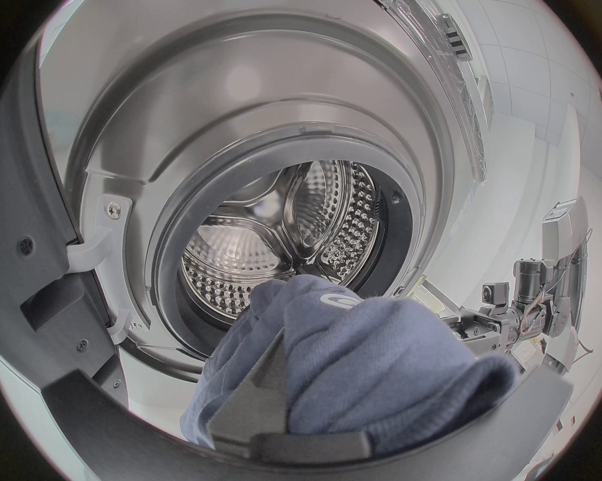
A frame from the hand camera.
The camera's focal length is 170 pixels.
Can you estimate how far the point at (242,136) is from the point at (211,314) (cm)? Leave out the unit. 23.1
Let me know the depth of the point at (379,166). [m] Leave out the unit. 0.115
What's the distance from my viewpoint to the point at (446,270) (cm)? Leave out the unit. 169.3
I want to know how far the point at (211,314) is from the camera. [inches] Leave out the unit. 8.3
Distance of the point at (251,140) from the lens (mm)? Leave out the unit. 79
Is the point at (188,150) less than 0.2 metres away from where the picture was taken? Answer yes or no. Yes
